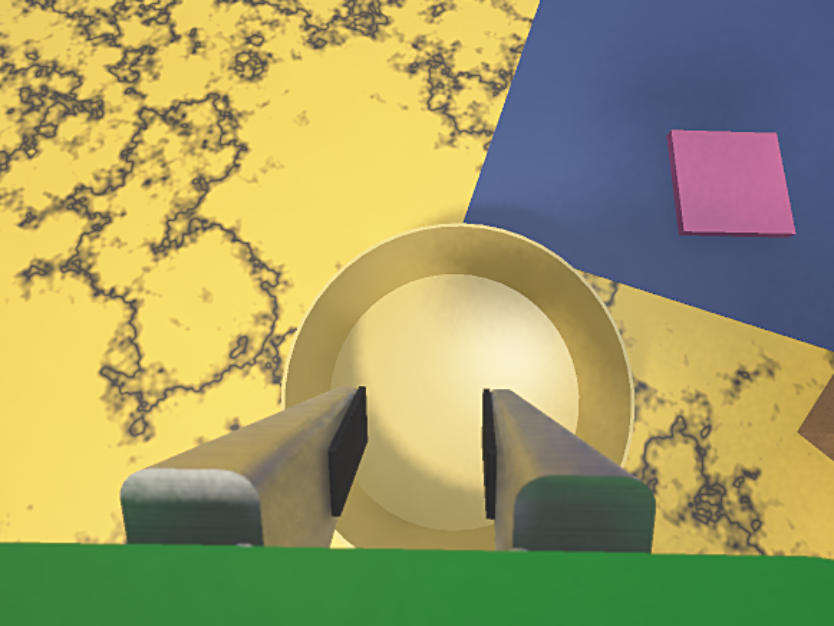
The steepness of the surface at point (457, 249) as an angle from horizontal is 83°.
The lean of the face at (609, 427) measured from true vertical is 6°.
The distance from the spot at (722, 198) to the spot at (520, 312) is 141 millimetres.
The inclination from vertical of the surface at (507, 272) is 8°.
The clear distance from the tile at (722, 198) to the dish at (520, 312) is 92 millimetres.
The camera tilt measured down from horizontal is 78°.
